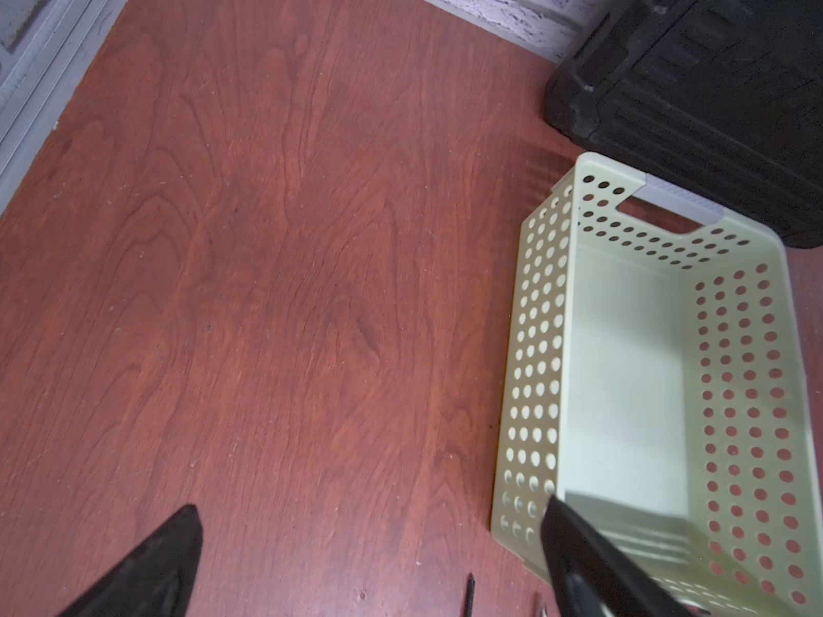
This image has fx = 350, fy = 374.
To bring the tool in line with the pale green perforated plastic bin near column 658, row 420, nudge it right.
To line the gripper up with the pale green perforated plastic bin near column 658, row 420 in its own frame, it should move 26.2 centimetres right and 14.1 centimetres down.
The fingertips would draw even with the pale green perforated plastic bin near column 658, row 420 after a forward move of 18.1 centimetres.
